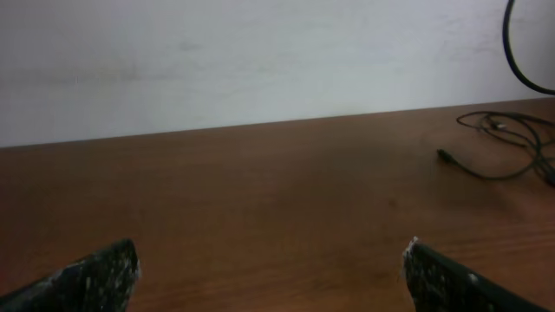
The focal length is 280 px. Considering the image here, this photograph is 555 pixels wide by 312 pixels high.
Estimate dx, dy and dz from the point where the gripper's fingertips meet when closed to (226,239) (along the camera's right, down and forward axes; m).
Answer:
(-0.061, 0.066, 0.241)

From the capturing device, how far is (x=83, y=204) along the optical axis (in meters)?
0.402

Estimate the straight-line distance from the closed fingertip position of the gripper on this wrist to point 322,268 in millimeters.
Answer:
224

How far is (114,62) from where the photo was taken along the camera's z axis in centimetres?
52.1

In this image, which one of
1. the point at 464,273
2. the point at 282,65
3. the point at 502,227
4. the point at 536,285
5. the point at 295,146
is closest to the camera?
the point at 464,273

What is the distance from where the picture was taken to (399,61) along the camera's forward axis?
62.0 centimetres

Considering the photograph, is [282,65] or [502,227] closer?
[502,227]

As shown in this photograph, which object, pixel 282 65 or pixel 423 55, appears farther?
pixel 423 55

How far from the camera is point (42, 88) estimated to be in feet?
1.707

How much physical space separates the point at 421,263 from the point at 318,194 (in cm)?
32.1

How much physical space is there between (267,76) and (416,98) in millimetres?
365

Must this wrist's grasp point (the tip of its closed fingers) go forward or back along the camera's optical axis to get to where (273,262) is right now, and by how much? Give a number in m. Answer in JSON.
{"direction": "forward", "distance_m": 0.210}

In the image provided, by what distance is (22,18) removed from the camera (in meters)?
0.468

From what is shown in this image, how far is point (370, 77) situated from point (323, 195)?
34.9 centimetres

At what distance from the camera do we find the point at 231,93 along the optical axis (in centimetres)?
58.7

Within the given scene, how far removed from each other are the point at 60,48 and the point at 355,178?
0.559m

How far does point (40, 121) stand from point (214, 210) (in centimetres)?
43.8

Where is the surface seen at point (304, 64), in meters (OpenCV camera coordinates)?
(0.055, -0.191, 0.586)

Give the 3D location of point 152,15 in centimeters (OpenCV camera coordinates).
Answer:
(-22.4, -25.2, 49.7)

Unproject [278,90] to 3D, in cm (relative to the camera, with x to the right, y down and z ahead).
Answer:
(0.1, -14.1, 60.2)

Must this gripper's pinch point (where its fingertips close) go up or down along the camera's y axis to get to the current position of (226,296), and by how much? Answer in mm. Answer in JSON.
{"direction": "down", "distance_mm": 102}

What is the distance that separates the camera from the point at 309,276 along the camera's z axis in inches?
11.39

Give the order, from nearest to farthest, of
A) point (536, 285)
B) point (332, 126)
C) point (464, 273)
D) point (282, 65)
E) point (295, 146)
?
point (464, 273) → point (536, 285) → point (295, 146) → point (282, 65) → point (332, 126)

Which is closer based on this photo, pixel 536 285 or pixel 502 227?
pixel 536 285

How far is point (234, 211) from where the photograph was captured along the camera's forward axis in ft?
1.243

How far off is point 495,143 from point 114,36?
2.421 feet

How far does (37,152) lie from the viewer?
1.799ft
